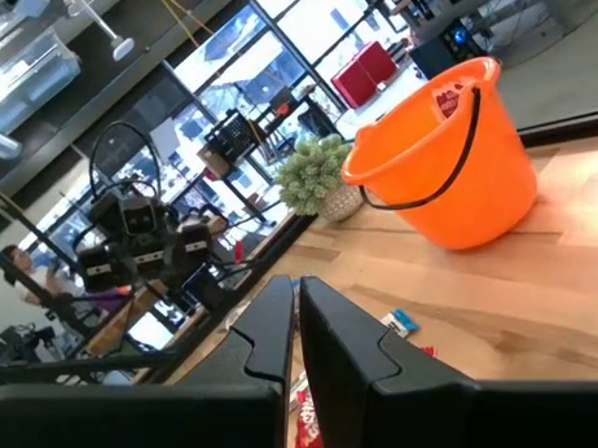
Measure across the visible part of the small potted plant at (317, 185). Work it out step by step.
Real span: about 13.3 cm
Edges: (307, 140), (325, 218)
Span in pixels = sqrt((325 - 307)^2 + (218 - 140)^2) = 80 px
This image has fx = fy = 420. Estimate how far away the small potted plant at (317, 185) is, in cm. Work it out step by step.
Distance from the camera = focal length * real span / span in pixels = 420 * 13.3 / 80 = 69.8 cm
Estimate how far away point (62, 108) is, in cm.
450.0
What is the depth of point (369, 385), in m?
0.062
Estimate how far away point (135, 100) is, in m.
4.607
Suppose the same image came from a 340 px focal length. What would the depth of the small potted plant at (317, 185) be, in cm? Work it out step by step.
Distance from the camera = focal length * real span / span in pixels = 340 * 13.3 / 80 = 56.5 cm
